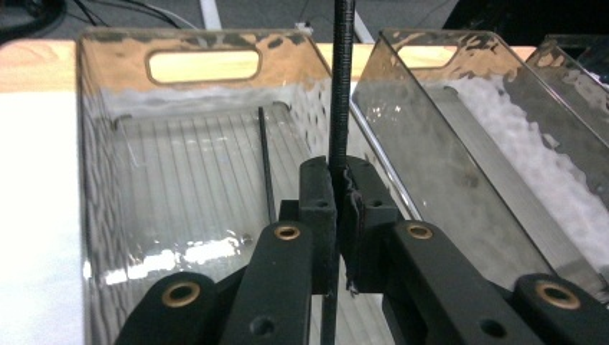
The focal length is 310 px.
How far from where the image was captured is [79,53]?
17.8cm

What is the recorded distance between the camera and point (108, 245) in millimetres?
153

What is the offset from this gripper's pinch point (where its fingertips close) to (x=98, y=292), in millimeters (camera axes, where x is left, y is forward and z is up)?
(91, 8, -39)

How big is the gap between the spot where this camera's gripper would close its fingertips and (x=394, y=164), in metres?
0.187

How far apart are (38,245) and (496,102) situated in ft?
1.378

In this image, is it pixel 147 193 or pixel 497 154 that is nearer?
pixel 147 193

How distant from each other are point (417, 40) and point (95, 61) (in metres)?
0.270

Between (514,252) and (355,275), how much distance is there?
16.0 centimetres

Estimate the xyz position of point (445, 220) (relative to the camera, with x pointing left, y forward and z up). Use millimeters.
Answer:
(-109, 239, -37)

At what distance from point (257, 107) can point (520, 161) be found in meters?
0.278

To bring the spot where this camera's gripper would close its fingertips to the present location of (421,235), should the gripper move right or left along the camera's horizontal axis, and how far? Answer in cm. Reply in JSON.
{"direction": "right", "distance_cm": 1.8}

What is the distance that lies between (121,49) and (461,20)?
1.537 meters

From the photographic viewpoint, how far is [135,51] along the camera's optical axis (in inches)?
8.22

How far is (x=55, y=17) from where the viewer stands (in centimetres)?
114.9

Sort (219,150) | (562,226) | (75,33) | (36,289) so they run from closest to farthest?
(36,289)
(219,150)
(562,226)
(75,33)

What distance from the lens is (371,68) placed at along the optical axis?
292 mm

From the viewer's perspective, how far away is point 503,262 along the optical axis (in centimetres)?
19.9

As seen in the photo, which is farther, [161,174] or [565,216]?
[565,216]

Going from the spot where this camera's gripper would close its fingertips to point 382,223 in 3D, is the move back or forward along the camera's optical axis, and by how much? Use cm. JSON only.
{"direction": "back", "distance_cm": 3.4}

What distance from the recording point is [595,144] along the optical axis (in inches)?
10.47

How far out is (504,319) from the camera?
4.9 centimetres

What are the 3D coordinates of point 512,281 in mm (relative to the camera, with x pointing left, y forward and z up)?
(-131, 196, -68)

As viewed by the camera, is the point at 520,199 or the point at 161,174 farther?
the point at 520,199

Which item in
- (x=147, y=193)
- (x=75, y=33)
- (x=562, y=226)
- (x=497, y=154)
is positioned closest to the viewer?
(x=147, y=193)

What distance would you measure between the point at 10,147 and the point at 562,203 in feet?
1.515

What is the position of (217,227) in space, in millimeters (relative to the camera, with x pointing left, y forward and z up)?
(61, 217, -38)

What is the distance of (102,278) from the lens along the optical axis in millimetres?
131
